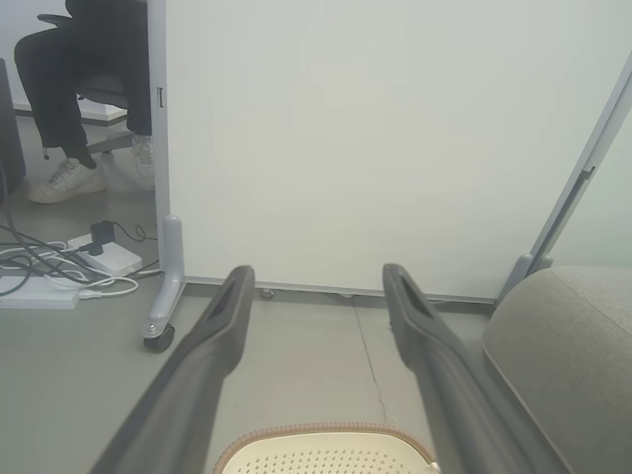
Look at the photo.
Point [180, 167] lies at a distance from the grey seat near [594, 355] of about 78.4 cm.
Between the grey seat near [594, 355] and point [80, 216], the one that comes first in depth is the grey seat near [594, 355].
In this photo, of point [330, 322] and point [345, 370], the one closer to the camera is point [345, 370].
